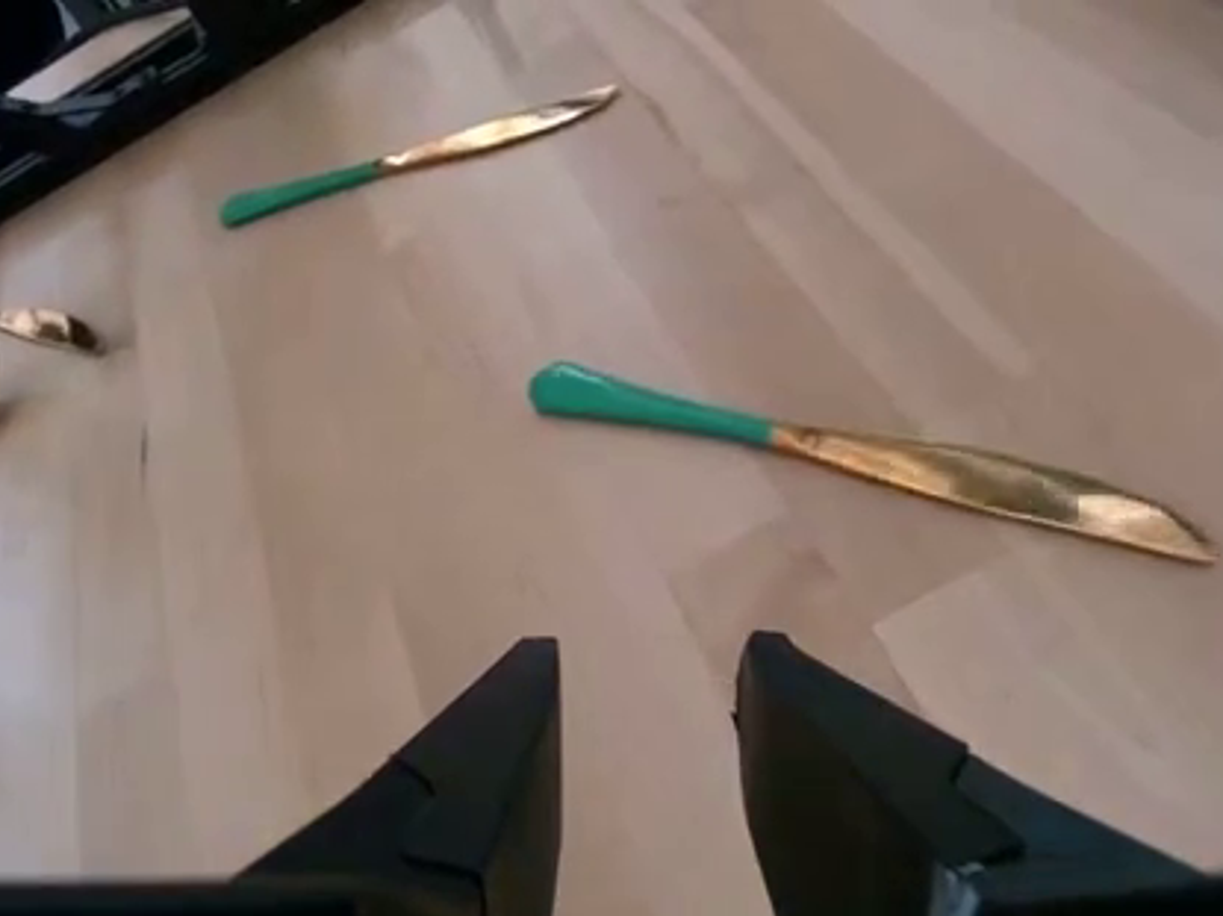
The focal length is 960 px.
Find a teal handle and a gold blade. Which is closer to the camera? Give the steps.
Teal handle: at (576, 393), depth: about 36.5 cm
Gold blade: at (982, 481), depth: about 29.0 cm
Compare the depths: 29.0 < 36.5
Closer to the camera: gold blade
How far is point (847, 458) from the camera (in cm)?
31.1
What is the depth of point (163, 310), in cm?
50.9
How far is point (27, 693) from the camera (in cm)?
40.0
